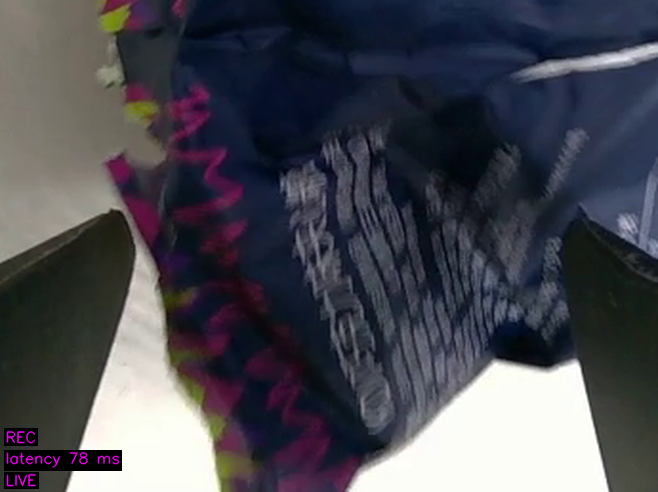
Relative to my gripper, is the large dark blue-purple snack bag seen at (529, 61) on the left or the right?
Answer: In this image, the large dark blue-purple snack bag seen at (529, 61) sits on the gripper's right.
